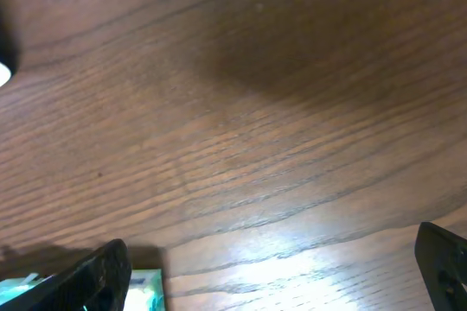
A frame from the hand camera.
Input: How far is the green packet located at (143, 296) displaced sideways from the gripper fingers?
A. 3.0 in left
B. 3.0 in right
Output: A
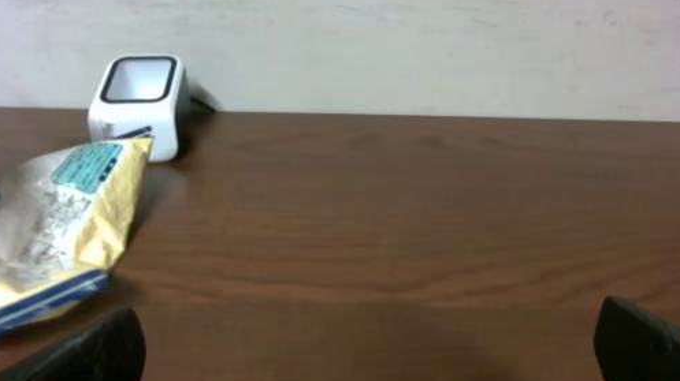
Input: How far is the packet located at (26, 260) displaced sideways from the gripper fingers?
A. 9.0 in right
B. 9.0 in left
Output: B
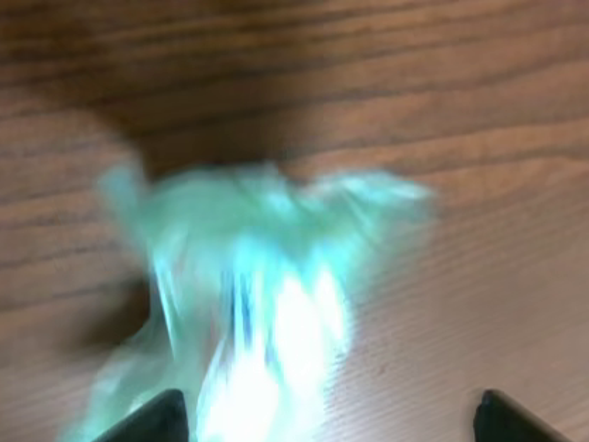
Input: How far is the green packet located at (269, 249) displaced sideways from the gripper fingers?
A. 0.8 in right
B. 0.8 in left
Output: B
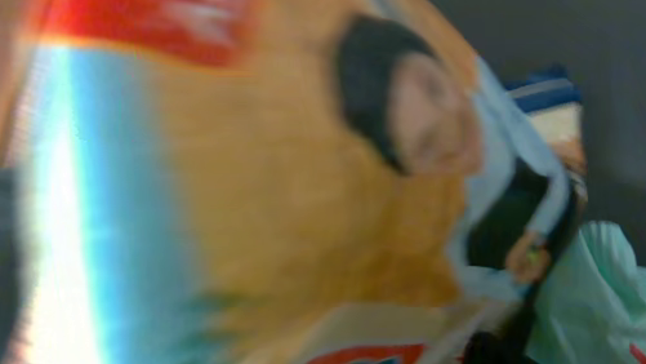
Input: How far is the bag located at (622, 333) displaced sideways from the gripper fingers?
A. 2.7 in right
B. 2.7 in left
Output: A
